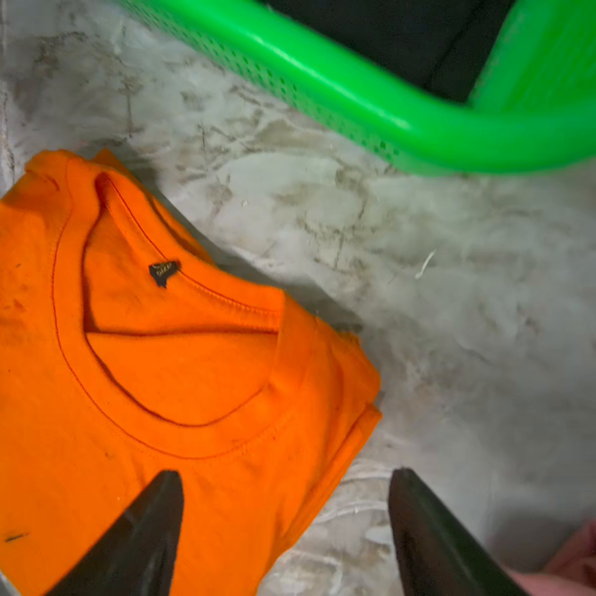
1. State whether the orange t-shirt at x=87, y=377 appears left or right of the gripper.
left
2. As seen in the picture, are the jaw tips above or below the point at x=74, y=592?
above
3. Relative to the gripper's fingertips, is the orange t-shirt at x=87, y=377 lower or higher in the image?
higher
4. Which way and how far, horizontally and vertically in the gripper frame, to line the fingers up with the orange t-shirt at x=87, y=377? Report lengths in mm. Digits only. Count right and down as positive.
[-116, 37]
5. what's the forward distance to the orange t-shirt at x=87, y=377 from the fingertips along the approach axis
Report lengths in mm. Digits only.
88
